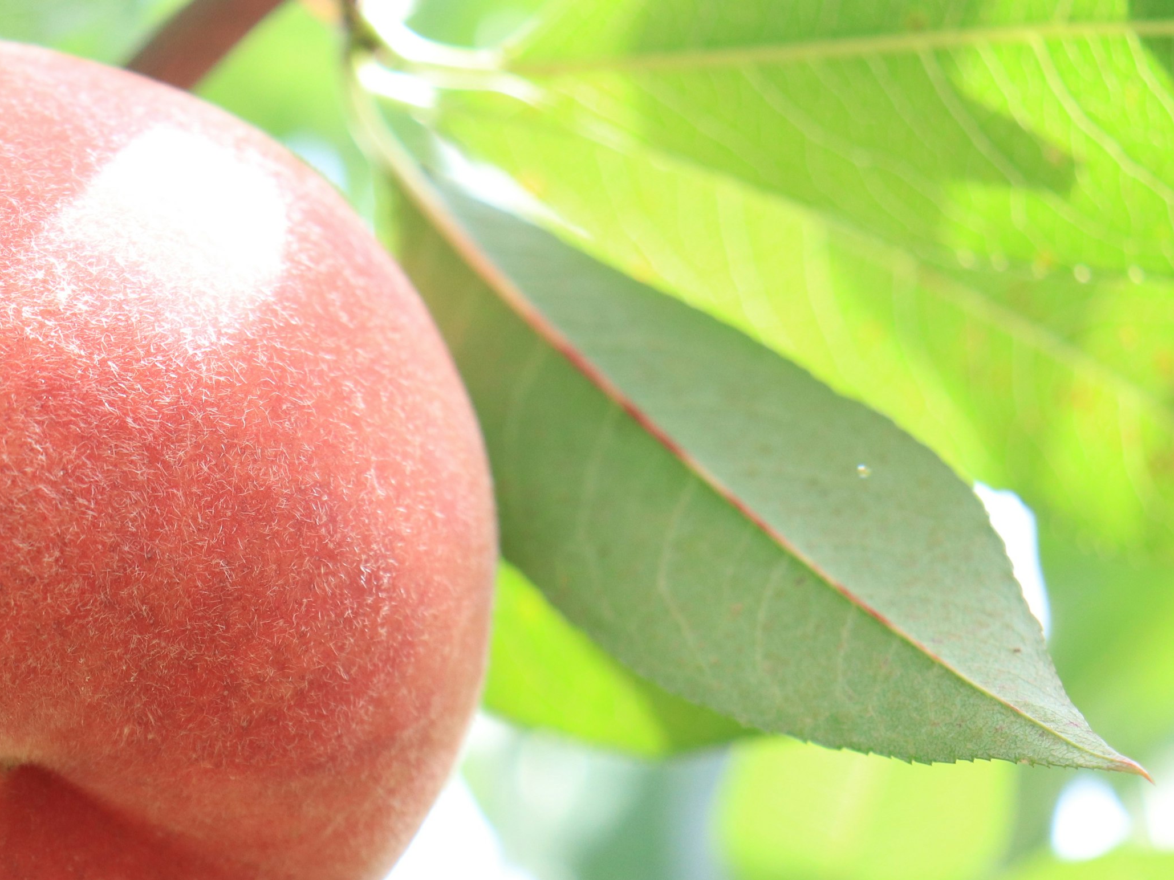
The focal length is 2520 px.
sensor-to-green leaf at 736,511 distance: 8 inches
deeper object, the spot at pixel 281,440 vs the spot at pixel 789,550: the spot at pixel 789,550
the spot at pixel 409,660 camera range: 7 inches
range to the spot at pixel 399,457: 7 inches
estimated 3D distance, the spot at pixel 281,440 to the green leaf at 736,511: 2 inches
